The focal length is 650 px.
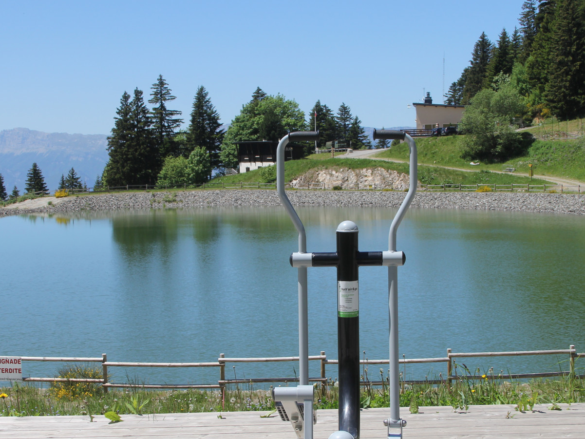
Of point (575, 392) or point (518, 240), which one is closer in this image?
point (575, 392)

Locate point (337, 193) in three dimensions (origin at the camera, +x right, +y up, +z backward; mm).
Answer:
(4906, 2754, -69869)

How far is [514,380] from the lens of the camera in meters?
12.2

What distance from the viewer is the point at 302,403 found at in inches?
171

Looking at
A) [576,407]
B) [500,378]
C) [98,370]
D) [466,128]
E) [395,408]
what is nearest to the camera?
[395,408]

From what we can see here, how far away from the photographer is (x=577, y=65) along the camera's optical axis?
72.8m

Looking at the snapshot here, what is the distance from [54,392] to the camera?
10438mm

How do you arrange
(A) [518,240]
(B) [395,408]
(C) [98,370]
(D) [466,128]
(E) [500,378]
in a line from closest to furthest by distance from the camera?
1. (B) [395,408]
2. (E) [500,378]
3. (C) [98,370]
4. (A) [518,240]
5. (D) [466,128]

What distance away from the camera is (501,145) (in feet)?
223

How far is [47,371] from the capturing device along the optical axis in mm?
15856

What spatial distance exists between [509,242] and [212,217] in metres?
31.4

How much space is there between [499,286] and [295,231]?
21978mm

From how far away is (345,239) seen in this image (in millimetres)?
4262

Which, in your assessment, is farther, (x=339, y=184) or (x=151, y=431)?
(x=339, y=184)

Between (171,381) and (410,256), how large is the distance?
19.5 m

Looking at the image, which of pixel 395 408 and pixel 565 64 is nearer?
pixel 395 408

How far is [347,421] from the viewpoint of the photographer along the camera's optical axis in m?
4.18

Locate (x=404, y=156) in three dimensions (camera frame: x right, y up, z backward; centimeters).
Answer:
(1302, 731, -7523)

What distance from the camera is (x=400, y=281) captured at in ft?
82.9

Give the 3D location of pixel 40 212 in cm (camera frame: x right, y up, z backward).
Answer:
(-2780, 72, -7150)

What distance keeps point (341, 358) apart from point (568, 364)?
12005mm

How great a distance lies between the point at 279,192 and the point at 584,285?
862 inches

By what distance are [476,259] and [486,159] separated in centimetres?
4152
